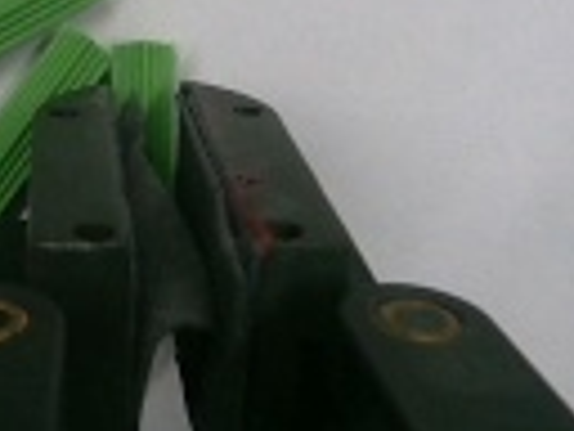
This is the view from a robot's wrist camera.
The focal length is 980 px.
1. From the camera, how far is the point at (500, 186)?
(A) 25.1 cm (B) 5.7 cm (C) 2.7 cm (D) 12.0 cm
(D) 12.0 cm
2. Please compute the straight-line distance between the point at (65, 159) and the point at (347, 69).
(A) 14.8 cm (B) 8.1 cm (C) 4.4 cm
(C) 4.4 cm
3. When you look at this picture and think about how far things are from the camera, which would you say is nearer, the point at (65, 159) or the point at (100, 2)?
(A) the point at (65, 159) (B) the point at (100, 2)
(A) the point at (65, 159)
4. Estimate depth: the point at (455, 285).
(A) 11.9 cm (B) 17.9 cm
(A) 11.9 cm
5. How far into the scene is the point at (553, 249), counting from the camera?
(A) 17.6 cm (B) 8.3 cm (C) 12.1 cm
(C) 12.1 cm
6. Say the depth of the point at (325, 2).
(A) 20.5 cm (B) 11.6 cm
(B) 11.6 cm
